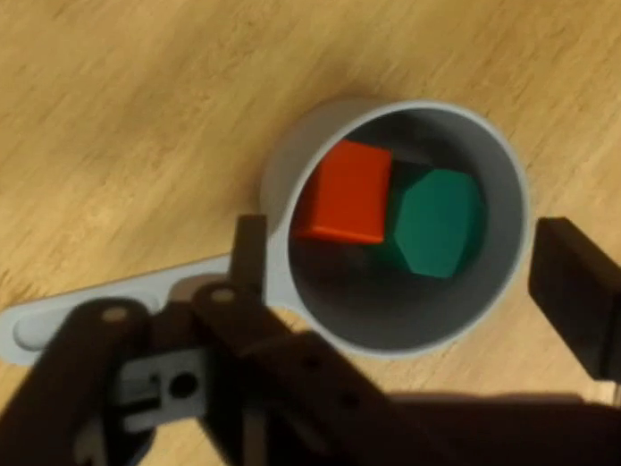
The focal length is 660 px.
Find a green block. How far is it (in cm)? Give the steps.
Position in the image: (438, 211)
Edges: (423, 274), (445, 169)
Size in pixels = sqrt((445 - 423)^2 + (274 - 169)^2) = 107 px
True size: about 3.7 cm
Distance from the camera = focal length * true size / size in pixels = 660 * 3.7 / 107 = 22.8 cm
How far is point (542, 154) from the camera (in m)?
0.284
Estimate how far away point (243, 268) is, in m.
0.132
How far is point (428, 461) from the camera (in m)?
0.073
